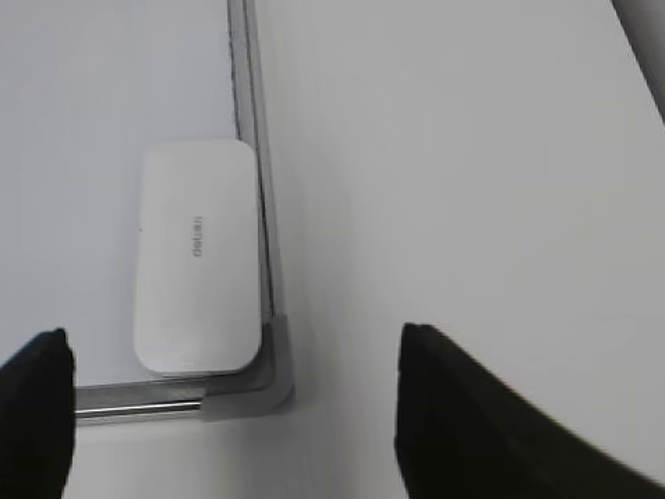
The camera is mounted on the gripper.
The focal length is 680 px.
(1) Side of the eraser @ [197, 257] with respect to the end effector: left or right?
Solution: left
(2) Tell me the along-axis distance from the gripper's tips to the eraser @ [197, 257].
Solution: 20.5 cm
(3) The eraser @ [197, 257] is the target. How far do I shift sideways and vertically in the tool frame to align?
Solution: left 1.4 cm, down 8.0 cm
